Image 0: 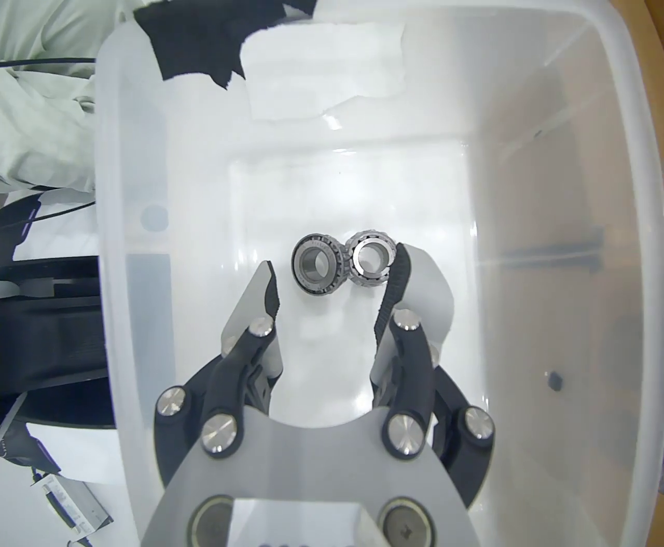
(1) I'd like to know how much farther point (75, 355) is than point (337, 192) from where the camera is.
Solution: 26.3 centimetres
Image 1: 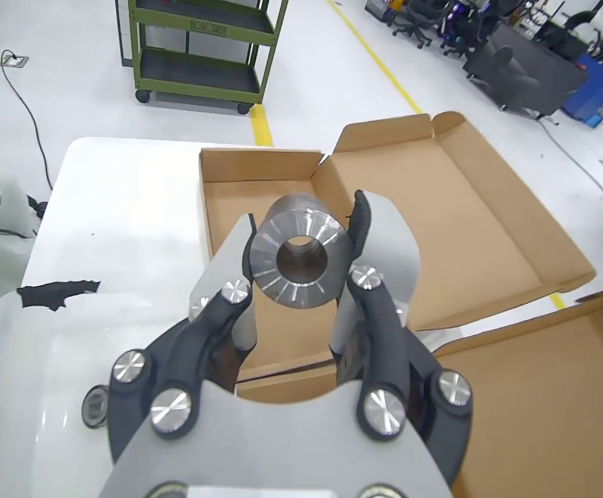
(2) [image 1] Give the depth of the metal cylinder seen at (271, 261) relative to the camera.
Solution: 10.9 centimetres
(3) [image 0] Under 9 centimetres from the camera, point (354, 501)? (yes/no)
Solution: yes
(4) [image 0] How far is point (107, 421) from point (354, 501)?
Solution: 58.1 centimetres
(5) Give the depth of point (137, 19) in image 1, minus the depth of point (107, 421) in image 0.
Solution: 58.7 centimetres
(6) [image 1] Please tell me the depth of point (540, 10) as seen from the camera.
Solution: 223.6 centimetres
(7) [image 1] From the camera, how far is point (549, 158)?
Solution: 229.9 centimetres
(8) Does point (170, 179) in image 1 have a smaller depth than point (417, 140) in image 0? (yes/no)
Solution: no
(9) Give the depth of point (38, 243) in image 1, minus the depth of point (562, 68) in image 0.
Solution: 24.6 centimetres
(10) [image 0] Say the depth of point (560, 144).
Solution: 10.2 centimetres
